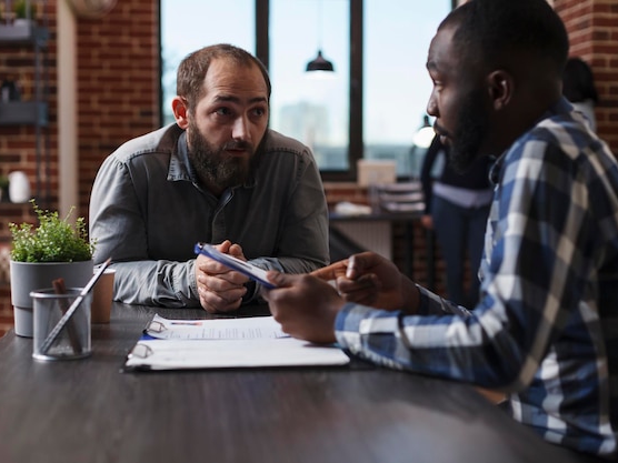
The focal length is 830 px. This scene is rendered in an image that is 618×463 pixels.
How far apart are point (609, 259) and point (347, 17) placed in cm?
513

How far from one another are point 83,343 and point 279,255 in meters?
0.95

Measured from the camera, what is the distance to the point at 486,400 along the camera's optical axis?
100cm

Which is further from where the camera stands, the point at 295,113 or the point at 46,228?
the point at 295,113

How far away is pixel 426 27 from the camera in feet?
19.9

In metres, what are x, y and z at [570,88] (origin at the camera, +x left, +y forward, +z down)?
(-1.45, 4.61, -0.80)

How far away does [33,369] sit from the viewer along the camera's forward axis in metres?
1.13

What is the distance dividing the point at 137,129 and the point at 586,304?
4.79 m

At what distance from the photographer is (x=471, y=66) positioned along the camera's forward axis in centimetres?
116

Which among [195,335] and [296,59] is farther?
[296,59]

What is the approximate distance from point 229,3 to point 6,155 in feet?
6.94

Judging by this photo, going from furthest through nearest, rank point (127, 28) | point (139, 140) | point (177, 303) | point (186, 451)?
1. point (127, 28)
2. point (139, 140)
3. point (177, 303)
4. point (186, 451)

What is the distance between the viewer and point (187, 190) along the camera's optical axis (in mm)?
2078

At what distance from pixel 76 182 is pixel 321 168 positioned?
1.71 metres

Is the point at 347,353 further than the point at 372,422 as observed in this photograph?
Yes

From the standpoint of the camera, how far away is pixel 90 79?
18.0ft

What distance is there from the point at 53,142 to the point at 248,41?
1.81 metres

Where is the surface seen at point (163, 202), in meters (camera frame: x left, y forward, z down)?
(0.36, 2.05, -0.07)

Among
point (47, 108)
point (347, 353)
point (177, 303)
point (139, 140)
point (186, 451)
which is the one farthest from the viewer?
point (47, 108)

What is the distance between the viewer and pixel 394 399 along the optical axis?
986 mm

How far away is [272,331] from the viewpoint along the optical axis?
54.3 inches

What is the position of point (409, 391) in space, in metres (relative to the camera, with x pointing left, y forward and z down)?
(-0.12, 1.02, 0.20)

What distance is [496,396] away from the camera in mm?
3779
